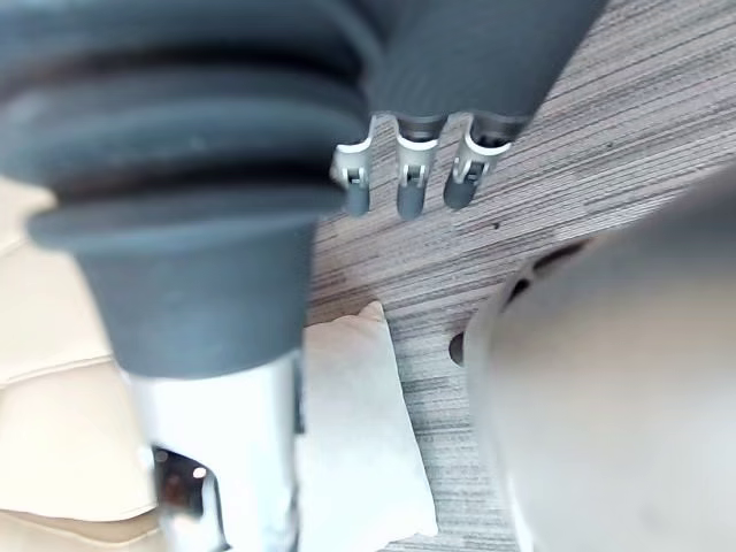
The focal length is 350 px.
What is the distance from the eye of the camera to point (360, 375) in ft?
1.770

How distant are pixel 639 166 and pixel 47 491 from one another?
865 mm

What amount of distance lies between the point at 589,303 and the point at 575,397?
0.024 m

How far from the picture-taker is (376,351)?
1.933ft

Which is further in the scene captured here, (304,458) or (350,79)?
(304,458)

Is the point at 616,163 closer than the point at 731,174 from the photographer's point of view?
No

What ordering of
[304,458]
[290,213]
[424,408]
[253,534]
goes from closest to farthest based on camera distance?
[290,213] → [253,534] → [304,458] → [424,408]

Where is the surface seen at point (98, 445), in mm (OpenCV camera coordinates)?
(-307, 183, 403)

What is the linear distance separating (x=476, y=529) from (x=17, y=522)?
2.132ft

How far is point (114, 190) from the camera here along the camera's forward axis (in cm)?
5.2

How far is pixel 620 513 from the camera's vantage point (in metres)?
0.076

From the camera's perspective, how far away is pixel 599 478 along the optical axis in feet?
0.262

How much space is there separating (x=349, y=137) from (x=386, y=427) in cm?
53.9

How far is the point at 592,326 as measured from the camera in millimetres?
84

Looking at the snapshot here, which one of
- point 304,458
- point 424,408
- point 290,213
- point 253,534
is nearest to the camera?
point 290,213

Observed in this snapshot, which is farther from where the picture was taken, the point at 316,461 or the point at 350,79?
the point at 316,461

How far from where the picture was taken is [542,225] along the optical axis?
20.34 inches

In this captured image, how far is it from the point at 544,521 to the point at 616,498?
0.080 ft

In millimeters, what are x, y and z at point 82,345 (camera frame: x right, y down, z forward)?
(-339, 69, 421)

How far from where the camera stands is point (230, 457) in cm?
7.7

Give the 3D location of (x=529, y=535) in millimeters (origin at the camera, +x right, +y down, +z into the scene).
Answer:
(48, 70, 98)

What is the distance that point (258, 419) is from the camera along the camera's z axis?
0.077m
